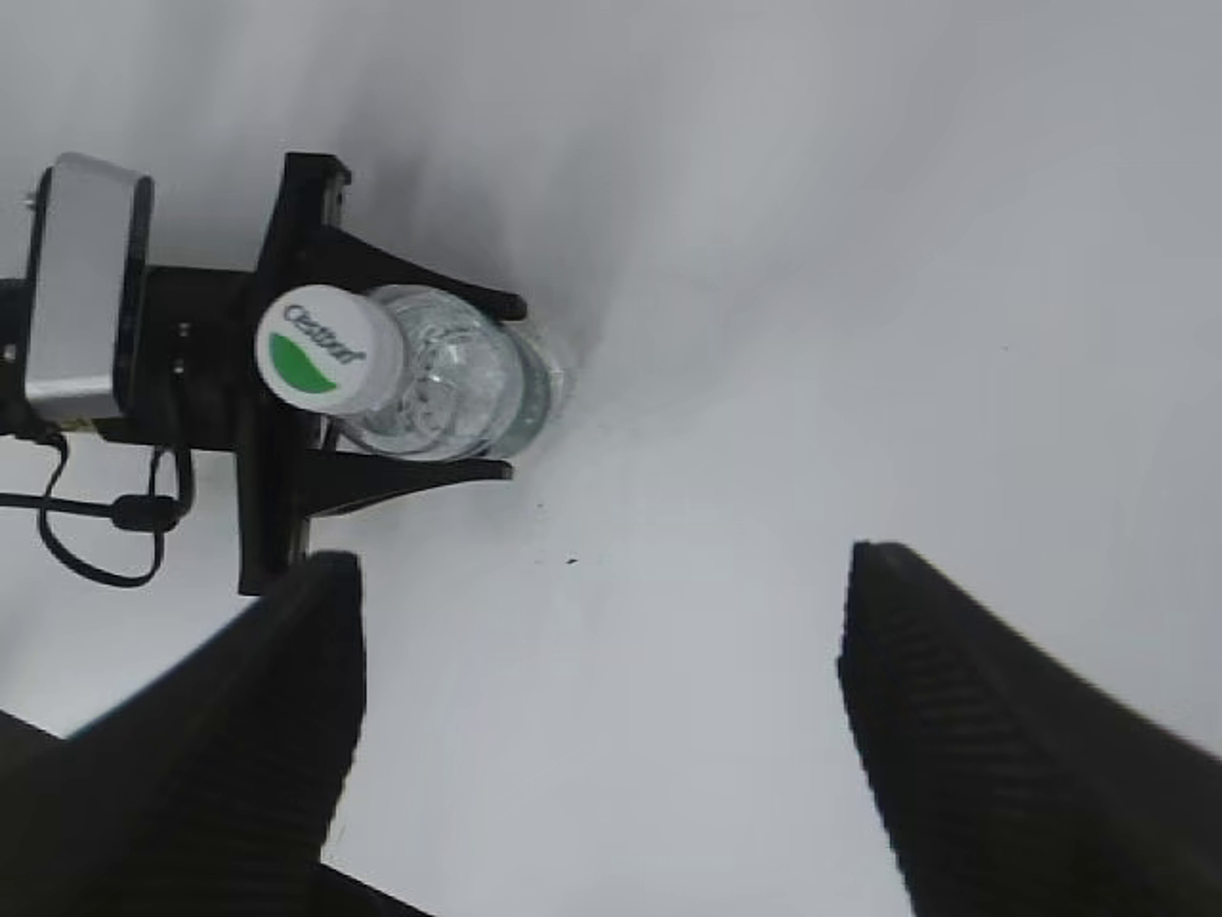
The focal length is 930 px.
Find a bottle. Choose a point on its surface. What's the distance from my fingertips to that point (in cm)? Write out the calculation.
Where the fingertips would meet: pixel (606, 620), depth ≈ 12.1 cm
Bottle: pixel (363, 367), depth ≈ 24.4 cm
Forward = object depth − fingertip depth = 24.4 − 12.1 = 12.3 cm
Right of the fingertips ≈ -6.4 cm
Down from the fingertips ≈ -4.0 cm
Straight-line distance = √(forward² + right² + down²) = √(12.3² + (-6.4)² + (-4.0)²) = 14.4 cm
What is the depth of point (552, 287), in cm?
40.7
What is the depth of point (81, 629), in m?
0.440
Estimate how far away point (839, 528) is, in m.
0.386
